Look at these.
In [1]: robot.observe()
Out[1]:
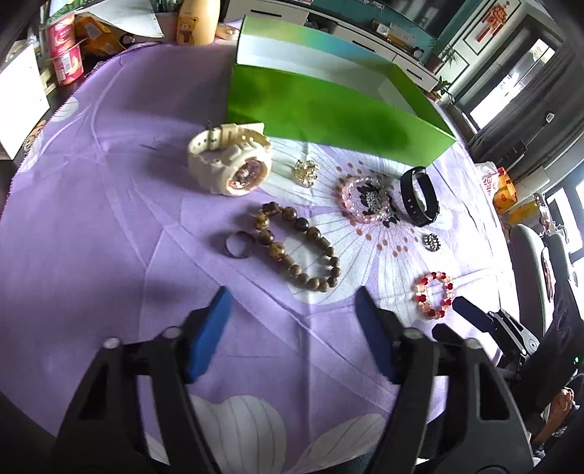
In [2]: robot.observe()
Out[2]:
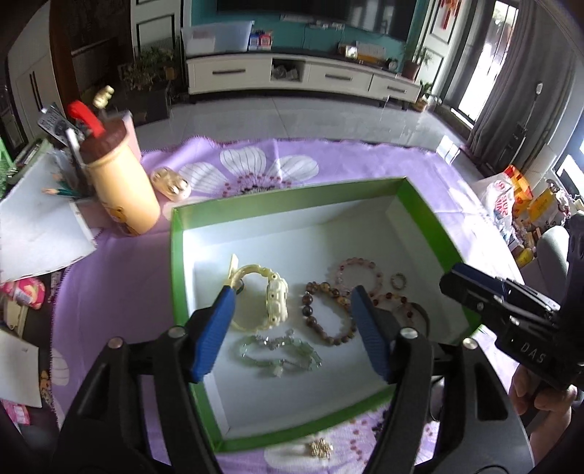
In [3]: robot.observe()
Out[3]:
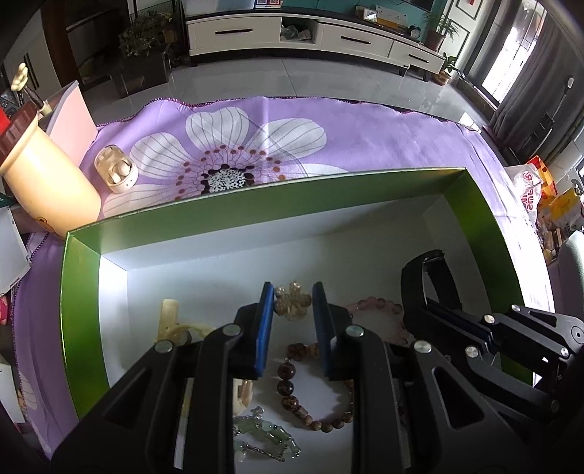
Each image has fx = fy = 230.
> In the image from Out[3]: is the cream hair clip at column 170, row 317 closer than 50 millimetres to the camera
nope
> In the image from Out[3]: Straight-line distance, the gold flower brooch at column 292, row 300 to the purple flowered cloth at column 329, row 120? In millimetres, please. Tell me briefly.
Looks like 216 millimetres.
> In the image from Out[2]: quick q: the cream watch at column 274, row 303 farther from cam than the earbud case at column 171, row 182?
nope
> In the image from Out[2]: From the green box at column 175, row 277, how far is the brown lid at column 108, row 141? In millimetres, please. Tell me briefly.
Close to 150 millimetres.
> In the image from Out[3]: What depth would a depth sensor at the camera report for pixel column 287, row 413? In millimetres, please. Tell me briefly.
The camera is 112 millimetres from pixel column 287, row 413.
